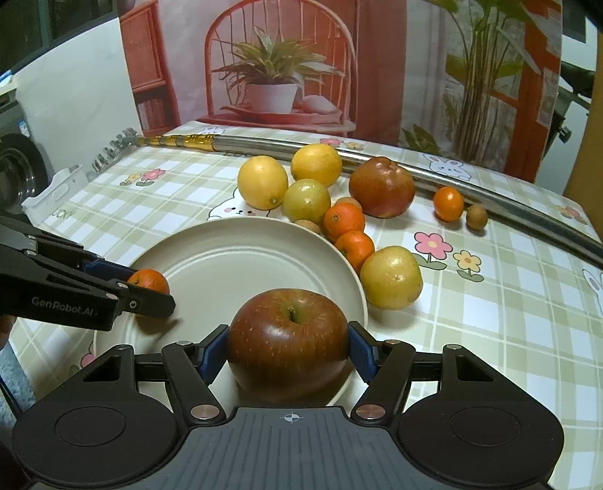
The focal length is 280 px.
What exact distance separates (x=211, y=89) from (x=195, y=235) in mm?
648

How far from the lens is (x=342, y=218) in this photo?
242 millimetres

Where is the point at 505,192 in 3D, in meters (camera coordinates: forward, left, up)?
(0.329, -0.331, 0.109)

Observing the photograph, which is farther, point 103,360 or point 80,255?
point 80,255

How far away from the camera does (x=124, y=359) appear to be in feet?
0.244

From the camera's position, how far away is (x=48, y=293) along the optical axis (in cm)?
9.2

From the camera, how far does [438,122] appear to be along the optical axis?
53.9 cm

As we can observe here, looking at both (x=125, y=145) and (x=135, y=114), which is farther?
(x=135, y=114)

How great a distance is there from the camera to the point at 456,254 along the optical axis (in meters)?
0.244

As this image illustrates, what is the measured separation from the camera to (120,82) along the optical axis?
0.931m

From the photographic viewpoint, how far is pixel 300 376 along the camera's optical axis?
0.111 meters

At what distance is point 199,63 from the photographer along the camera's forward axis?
615mm

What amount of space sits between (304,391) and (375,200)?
0.207m

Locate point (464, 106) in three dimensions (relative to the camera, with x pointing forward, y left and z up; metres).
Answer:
(0.480, -0.400, 0.359)

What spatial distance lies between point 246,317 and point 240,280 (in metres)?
0.110

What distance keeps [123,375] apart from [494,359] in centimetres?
23.0

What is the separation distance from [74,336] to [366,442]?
0.266 m

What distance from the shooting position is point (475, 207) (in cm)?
25.8

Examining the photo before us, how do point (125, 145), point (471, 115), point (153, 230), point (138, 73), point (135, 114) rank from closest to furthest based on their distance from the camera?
point (153, 230), point (471, 115), point (125, 145), point (138, 73), point (135, 114)

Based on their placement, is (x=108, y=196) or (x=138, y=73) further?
(x=138, y=73)

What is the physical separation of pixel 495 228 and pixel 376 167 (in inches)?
6.58

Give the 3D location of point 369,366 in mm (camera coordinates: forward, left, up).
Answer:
(99, -30, -39)

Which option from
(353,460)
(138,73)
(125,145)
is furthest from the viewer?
(138,73)
